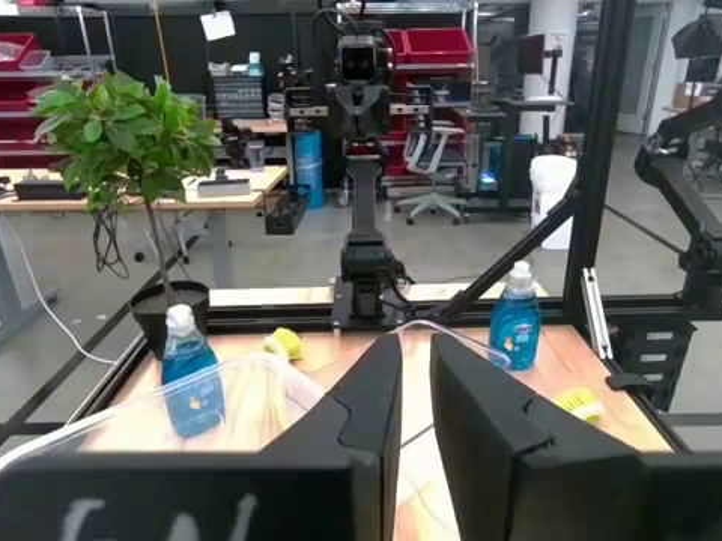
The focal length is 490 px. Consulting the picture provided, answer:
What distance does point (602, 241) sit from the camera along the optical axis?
3686mm

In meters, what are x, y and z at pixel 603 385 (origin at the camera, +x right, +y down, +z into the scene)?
(0.349, 0.165, 0.684)

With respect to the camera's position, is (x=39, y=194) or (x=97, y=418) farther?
(x=39, y=194)

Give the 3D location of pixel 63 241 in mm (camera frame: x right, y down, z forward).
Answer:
(-2361, -233, 3915)

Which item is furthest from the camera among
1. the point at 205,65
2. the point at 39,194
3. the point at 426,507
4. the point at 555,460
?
the point at 205,65

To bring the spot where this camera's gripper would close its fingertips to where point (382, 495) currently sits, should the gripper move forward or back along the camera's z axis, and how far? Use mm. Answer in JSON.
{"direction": "back", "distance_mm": 46}

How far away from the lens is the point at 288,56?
14.485 ft

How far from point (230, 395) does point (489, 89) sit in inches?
164.44

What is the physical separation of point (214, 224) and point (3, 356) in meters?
1.197

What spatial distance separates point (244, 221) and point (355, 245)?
3.642m

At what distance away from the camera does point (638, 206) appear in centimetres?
441.9

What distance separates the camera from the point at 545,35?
3.878 m

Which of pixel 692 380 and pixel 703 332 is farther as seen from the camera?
pixel 703 332

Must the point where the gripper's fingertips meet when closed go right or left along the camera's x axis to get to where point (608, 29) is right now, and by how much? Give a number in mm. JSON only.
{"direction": "right", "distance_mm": 333}

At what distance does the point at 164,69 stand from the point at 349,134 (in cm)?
458.5

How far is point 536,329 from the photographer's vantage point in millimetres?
707

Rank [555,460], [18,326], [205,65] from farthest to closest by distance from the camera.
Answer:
[205,65] → [18,326] → [555,460]

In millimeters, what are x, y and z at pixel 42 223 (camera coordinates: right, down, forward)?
(-2814, -419, 4358)

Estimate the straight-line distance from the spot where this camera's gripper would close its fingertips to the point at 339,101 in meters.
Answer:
0.519

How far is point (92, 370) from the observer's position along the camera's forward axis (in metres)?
2.289

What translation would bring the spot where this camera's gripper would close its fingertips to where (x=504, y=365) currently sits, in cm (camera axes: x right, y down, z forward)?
(20.2, 12.3, 61.1)

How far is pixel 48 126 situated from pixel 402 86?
3.794 m

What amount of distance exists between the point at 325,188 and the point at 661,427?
4.470 m

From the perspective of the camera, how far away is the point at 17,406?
204.0 cm

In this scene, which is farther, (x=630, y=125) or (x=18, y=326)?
(x=630, y=125)

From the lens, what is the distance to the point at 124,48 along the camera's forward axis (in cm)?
438.3

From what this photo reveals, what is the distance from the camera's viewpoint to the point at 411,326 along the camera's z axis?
83.6 centimetres
